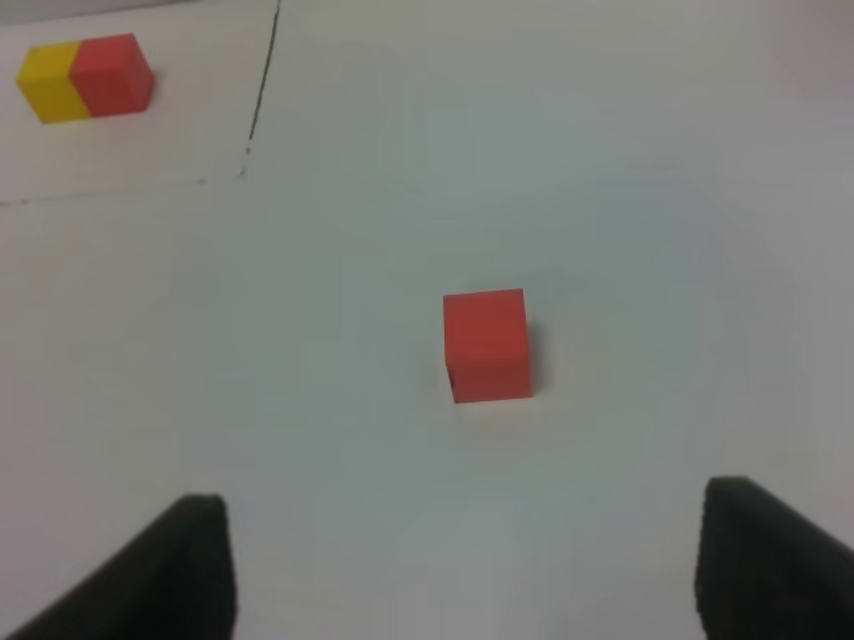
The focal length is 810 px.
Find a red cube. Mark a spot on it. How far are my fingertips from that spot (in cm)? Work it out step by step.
Where the fingertips would meet: pixel (446, 523), depth ≈ 12.0 cm
Red cube: pixel (487, 344), depth ≈ 36.7 cm
Ahead = object depth − fingertip depth = 36.7 − 12.0 = 24.7 cm
Right of the fingertips ≈ 2.4 cm
Down from the fingertips ≈ -1.9 cm
Straight-line distance = √(ahead² + right² + down²) = √(24.7² + 2.4² + (-1.9)²) = 24.9 cm
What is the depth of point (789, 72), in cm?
51.8
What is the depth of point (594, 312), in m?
0.419
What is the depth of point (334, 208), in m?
0.490
